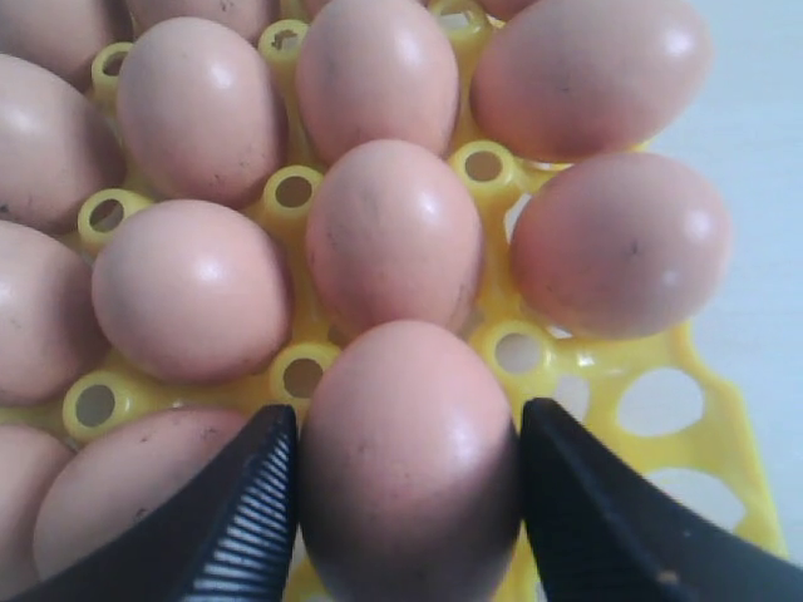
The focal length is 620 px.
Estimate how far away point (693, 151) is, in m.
0.21
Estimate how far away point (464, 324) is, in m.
0.14
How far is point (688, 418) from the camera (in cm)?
17.8
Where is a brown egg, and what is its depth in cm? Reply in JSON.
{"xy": [581, 78], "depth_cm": 13.6}
